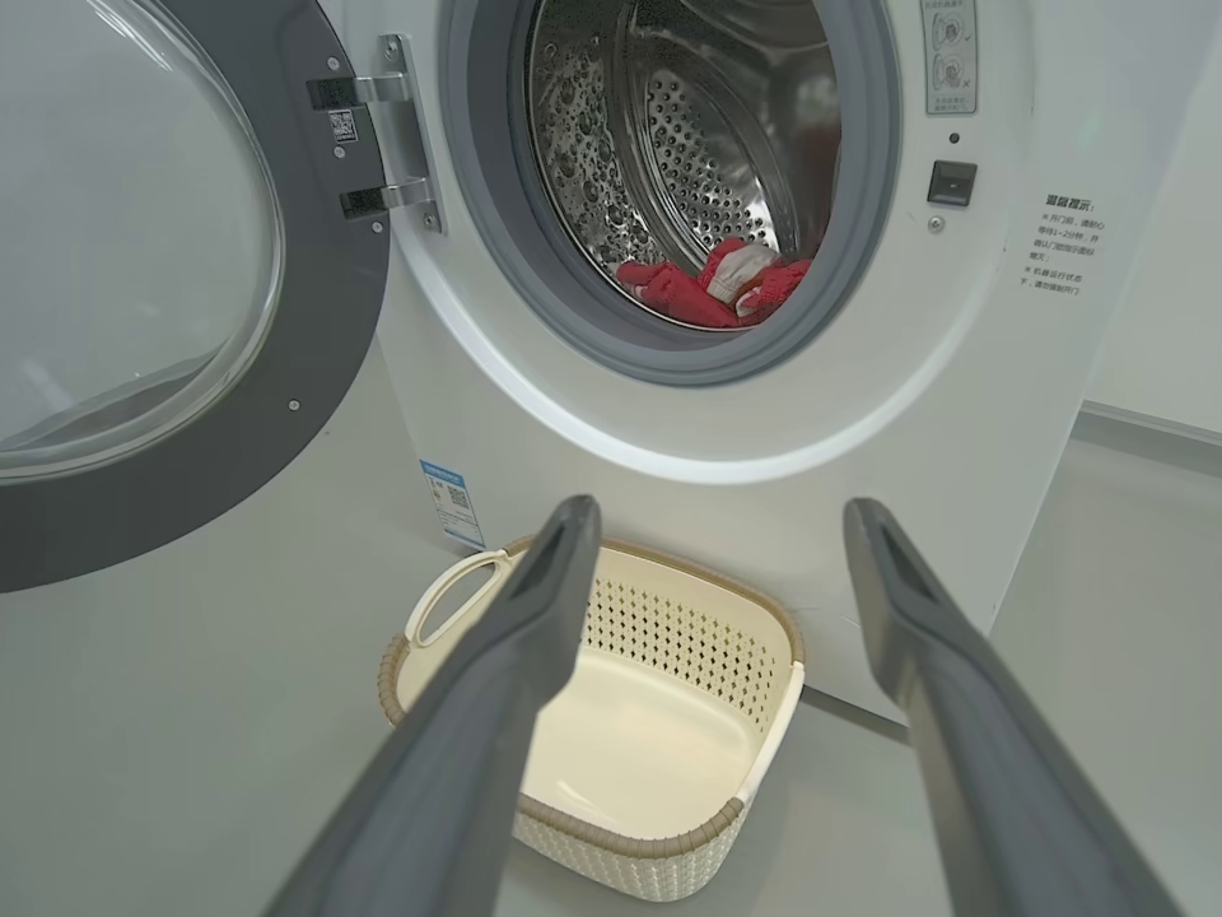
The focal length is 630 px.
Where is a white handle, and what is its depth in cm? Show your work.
Location: (490, 558)
Opposite edges: (406, 635), (503, 551)
Size in pixels = √((503 − 406)² + (635 − 551)²) = 128 px
Actual size ≈ 9.7 cm
Depth = focal length × actual size ÷ size in pixels = 630 × 9.7 ÷ 128 = 47.7 cm
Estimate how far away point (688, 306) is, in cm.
50.2
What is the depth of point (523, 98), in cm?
45.5
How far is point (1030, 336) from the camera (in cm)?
31.1
